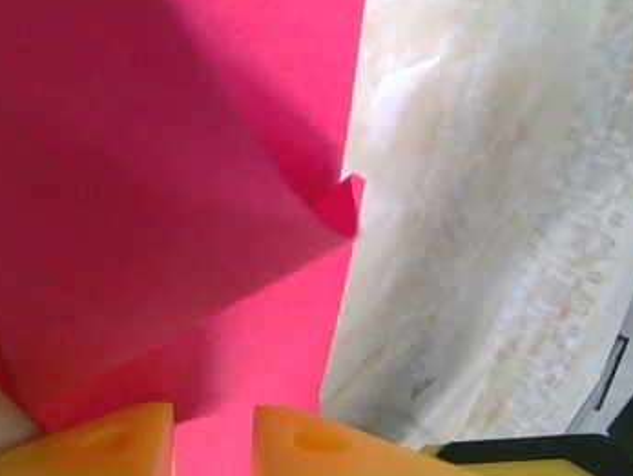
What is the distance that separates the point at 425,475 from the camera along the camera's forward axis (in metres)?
0.076

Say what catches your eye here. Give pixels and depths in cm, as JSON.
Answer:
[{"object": "paper", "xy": [95, 6], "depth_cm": 5.9}]

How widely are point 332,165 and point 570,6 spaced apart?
10.5cm

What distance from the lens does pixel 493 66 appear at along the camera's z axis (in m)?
0.152

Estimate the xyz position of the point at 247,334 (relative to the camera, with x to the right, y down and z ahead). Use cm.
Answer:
(-1.0, 1.3, 9.9)

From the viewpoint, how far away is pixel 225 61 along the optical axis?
7.6cm

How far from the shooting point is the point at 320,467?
0.075m

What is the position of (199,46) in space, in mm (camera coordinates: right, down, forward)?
(-12, -20, 72)

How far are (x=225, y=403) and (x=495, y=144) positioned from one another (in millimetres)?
100

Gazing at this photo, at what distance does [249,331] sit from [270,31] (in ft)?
0.133

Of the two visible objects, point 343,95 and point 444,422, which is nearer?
point 343,95

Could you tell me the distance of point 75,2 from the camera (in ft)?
0.188

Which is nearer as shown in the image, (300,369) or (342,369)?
(300,369)

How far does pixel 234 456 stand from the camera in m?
0.108

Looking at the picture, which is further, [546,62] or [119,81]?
[546,62]

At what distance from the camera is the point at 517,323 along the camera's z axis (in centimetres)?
27.2

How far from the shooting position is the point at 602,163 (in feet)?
0.952

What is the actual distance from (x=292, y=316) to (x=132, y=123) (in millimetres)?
48
